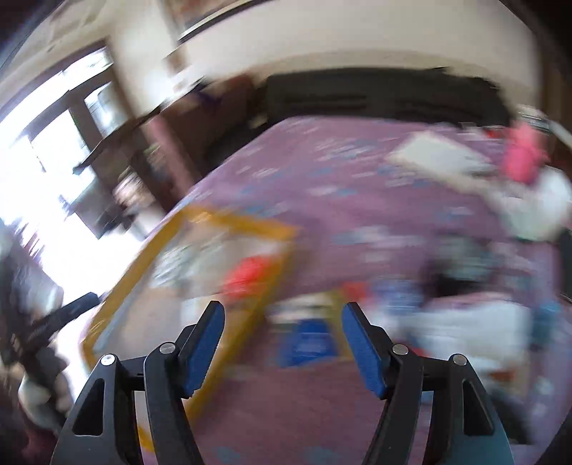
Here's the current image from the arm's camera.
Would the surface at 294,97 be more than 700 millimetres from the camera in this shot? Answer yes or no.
yes
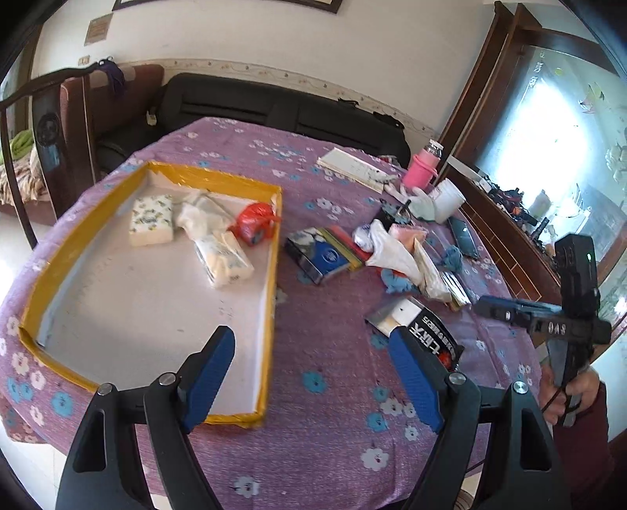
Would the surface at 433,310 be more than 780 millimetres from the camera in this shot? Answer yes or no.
no
